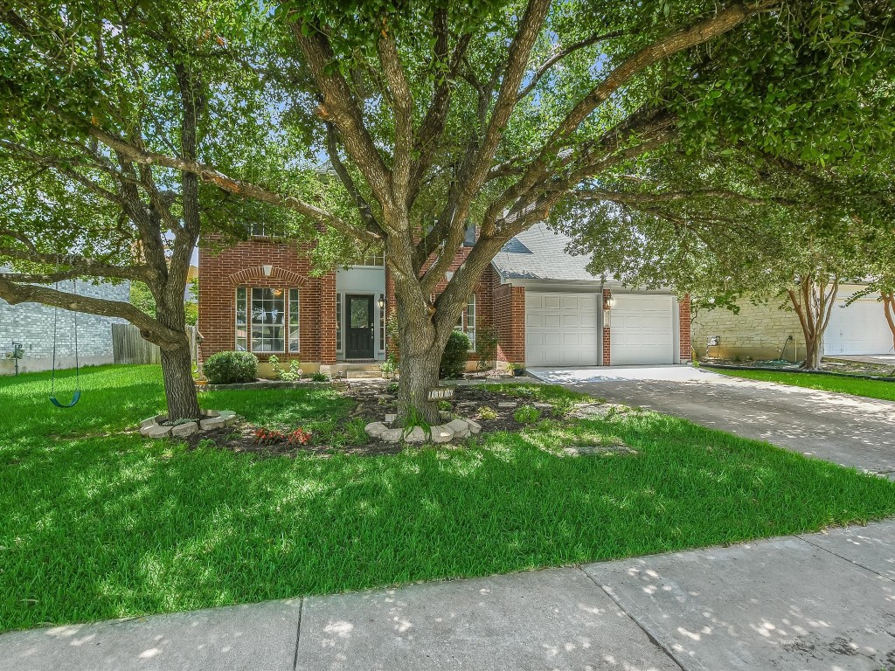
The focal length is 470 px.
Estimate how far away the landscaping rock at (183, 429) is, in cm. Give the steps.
Edge pixels: (171, 434), (198, 426)
Actual span ≈ 37.8 cm
Apparent span = √((198 − 171)² + (434 − 426)²) = 28 px
Depth = focal length × actual span / apparent span = 470 × 37.8 / 28 = 634.5 cm
